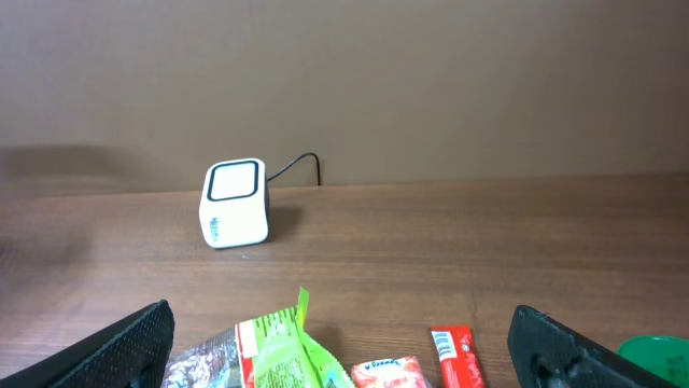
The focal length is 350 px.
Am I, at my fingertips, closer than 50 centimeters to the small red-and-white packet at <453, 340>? Yep
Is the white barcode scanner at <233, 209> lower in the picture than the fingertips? Nope
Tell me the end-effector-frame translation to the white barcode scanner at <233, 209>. 14.8 centimeters left / 14.4 centimeters down / 34.6 centimeters forward
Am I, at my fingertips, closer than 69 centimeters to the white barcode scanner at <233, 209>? Yep
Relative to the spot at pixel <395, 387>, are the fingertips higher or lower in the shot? Higher
